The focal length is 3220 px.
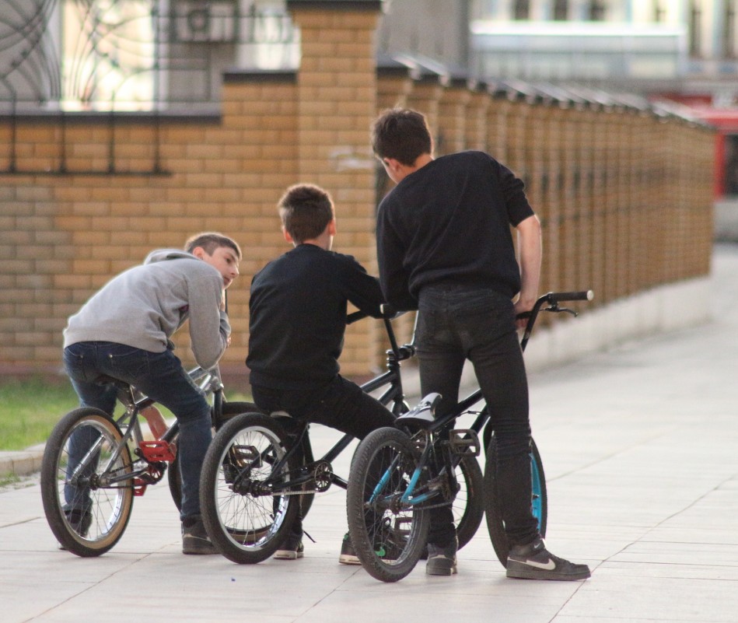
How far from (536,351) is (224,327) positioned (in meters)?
25.7

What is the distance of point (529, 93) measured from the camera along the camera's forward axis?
38656 mm

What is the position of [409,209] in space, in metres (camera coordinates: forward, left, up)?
(11.78, -0.15, 0.37)

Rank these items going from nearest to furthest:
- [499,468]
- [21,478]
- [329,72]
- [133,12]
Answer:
[499,468] < [21,478] < [329,72] < [133,12]

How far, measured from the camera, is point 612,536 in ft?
46.8

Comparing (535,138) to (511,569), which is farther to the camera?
(535,138)

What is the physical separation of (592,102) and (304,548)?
3329cm

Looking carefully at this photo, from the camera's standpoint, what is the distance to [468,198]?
11.6 meters

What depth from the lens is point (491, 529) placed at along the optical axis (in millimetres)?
11984

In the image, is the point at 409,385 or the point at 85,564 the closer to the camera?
the point at 85,564

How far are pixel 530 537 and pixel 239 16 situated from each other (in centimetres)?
1577

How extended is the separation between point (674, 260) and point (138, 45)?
2689 centimetres

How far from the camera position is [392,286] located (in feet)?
39.4

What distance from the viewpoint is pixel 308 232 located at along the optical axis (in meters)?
12.6

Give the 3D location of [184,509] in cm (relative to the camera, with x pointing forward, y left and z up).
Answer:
(1303, 75, -80)

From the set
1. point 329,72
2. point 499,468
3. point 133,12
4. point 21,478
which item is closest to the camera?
point 499,468

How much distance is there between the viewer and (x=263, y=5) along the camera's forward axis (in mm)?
43875

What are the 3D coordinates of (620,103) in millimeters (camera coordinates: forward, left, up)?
(51219, -3991, 3311)

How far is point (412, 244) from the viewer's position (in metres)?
11.8

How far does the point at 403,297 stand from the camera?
1207 centimetres

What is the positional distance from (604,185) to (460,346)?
36037 millimetres

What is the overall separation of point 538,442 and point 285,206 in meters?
9.67

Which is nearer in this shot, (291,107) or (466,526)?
(466,526)
